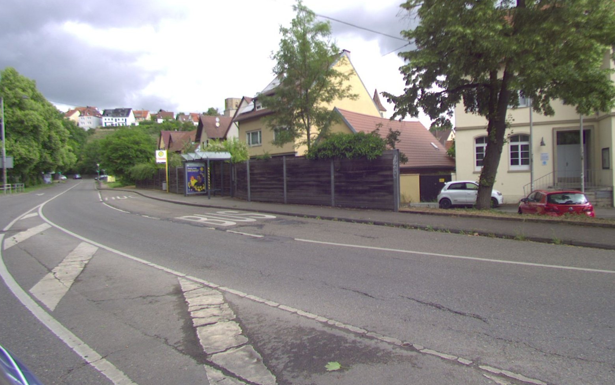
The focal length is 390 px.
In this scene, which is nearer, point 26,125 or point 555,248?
point 555,248

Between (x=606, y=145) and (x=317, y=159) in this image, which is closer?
(x=317, y=159)

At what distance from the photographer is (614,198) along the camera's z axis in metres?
19.0

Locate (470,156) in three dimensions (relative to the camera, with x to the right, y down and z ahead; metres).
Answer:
(10.19, -2.18, 23.96)

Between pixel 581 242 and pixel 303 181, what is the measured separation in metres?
10.9

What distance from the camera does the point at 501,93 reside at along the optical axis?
1276 centimetres

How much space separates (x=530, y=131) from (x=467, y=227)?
1640 cm

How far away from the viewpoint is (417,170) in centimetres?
2933

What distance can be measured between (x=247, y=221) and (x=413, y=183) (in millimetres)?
15267

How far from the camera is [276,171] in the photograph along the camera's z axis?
18082 mm

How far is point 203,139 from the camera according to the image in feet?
200

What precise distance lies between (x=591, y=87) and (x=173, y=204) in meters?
20.1

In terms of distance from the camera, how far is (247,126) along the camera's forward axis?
1512 inches

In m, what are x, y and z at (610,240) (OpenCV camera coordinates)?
(5.80, 0.89, 7.26)

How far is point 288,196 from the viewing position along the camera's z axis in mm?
17616

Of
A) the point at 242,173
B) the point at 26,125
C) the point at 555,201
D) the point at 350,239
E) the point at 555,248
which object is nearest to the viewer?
the point at 555,248

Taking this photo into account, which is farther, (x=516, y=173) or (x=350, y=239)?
(x=516, y=173)

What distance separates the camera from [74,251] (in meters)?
8.60

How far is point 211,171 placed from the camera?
1057 inches

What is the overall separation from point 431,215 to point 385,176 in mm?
2159

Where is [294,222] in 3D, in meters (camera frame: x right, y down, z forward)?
(-0.41, 0.92, 12.72)

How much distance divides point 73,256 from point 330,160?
370 inches

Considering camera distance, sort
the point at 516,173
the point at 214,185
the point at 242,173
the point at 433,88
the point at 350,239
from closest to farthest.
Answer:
1. the point at 350,239
2. the point at 433,88
3. the point at 242,173
4. the point at 516,173
5. the point at 214,185
